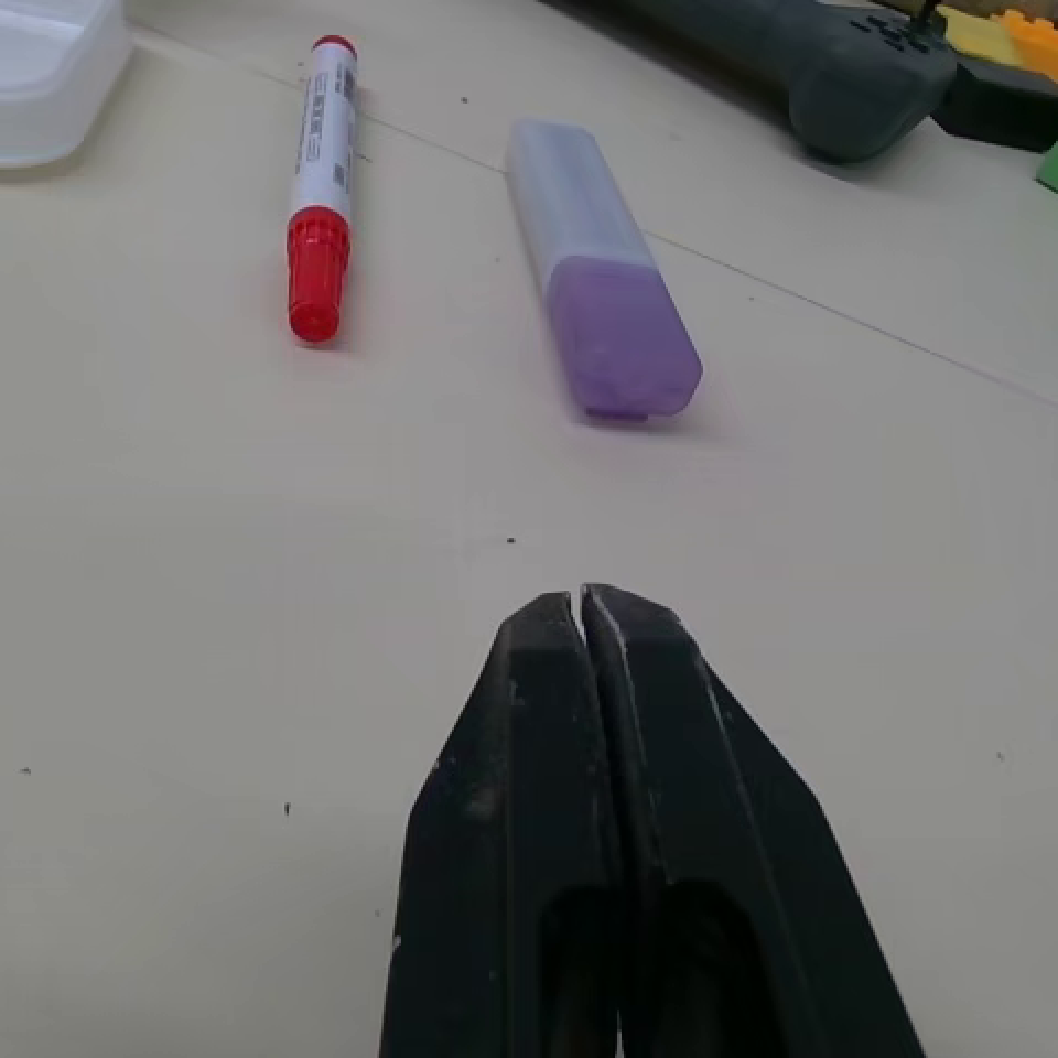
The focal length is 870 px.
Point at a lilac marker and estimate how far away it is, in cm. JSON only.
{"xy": [598, 296], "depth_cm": 17.8}
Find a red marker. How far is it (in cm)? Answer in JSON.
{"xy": [320, 184], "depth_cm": 19.5}
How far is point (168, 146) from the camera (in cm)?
20.7
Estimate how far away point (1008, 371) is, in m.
0.232
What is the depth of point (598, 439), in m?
0.168
